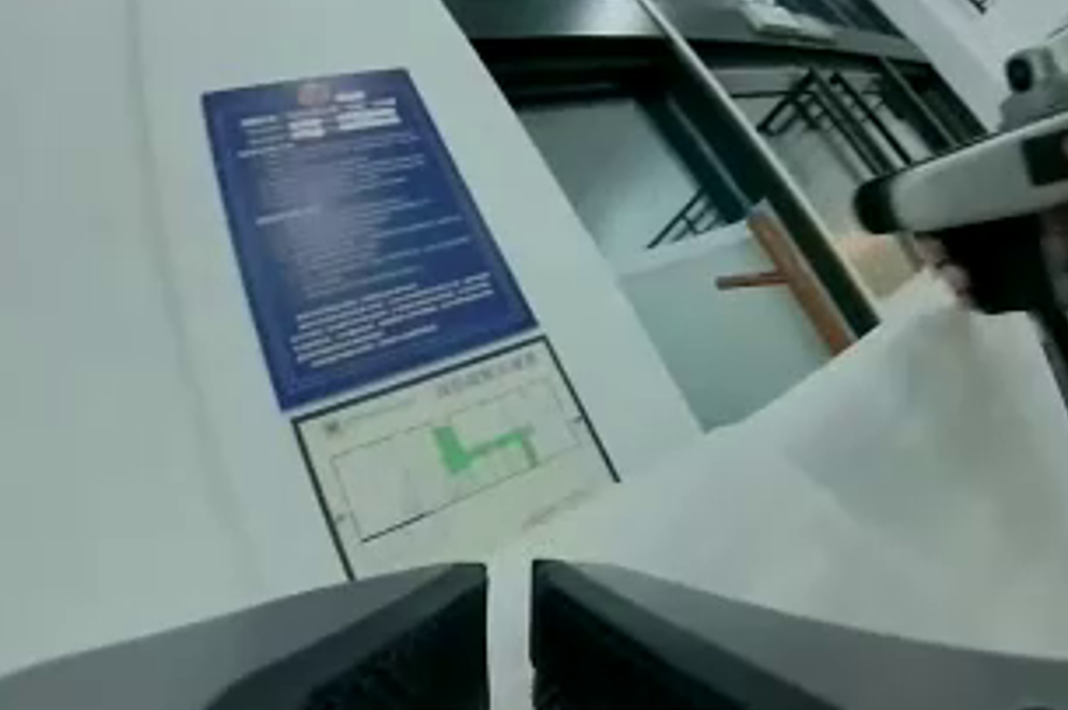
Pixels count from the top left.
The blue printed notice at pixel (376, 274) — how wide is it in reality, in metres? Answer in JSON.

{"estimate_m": 0.289}

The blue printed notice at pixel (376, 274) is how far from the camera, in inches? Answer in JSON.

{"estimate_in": 23.1}

